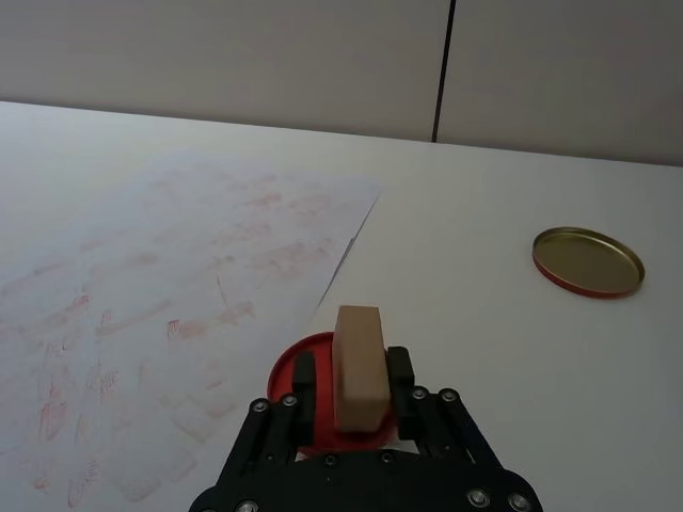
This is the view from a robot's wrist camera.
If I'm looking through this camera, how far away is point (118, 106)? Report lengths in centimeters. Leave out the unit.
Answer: 48.0
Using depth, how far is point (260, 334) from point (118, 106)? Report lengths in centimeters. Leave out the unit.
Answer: 38.7
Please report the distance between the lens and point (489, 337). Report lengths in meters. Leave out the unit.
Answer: 0.235
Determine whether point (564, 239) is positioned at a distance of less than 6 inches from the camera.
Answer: No.
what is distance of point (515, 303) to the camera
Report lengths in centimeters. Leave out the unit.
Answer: 25.4
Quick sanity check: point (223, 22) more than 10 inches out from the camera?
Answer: Yes.
